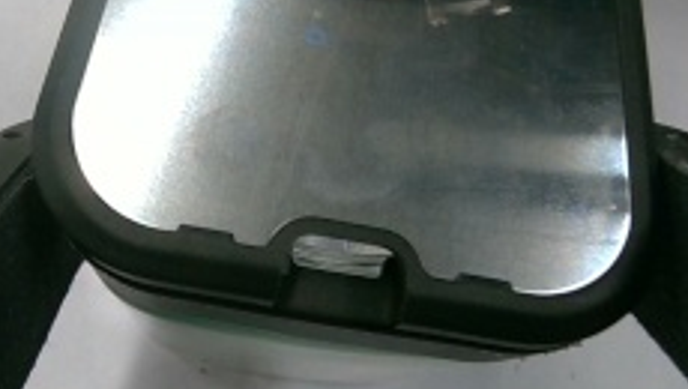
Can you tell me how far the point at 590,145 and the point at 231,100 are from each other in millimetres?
42

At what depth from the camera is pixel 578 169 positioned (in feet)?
0.254

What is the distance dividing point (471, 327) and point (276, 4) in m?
0.042

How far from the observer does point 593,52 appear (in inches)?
3.24

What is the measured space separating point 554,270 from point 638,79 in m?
0.027

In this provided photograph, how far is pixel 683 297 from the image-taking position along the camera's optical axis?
0.276 ft

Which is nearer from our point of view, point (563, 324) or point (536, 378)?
point (563, 324)

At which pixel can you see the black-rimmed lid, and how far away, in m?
(354,64), 0.076 m

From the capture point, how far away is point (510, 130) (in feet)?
0.253

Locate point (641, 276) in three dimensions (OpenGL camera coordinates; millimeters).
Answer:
(33, -9, -77)

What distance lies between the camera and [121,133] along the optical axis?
68mm

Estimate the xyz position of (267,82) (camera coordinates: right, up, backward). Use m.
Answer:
(-0.009, 0.013, -0.073)

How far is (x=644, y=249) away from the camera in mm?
77

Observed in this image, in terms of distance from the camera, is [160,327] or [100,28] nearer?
[100,28]

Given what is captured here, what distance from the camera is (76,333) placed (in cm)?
14.6

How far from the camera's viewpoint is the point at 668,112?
0.628 ft

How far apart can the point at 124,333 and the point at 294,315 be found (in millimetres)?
93

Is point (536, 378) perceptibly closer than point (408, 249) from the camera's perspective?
No
